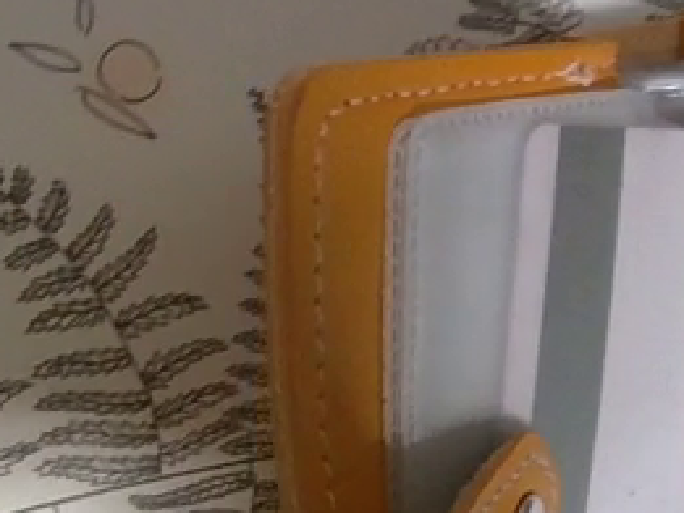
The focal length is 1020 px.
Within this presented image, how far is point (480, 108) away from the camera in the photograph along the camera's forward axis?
3.57 inches

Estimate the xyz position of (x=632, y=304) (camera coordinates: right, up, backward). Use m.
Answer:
(0.030, -0.005, -0.105)

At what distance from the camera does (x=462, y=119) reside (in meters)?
0.089

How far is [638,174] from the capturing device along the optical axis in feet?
0.337

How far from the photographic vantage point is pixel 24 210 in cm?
11.8

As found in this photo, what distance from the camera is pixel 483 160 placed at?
0.091 meters

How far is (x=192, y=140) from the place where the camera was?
0.410 feet

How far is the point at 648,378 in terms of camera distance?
0.109m

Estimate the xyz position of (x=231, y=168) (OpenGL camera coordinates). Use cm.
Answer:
(-1.4, 1.1, -12.8)

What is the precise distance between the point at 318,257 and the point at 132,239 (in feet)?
0.142

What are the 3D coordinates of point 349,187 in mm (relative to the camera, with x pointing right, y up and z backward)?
(1, 6, -86)

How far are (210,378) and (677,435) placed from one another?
57 millimetres

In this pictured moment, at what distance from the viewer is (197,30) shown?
0.123 m

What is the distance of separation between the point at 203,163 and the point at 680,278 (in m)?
0.058

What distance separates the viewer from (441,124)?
8.8 centimetres
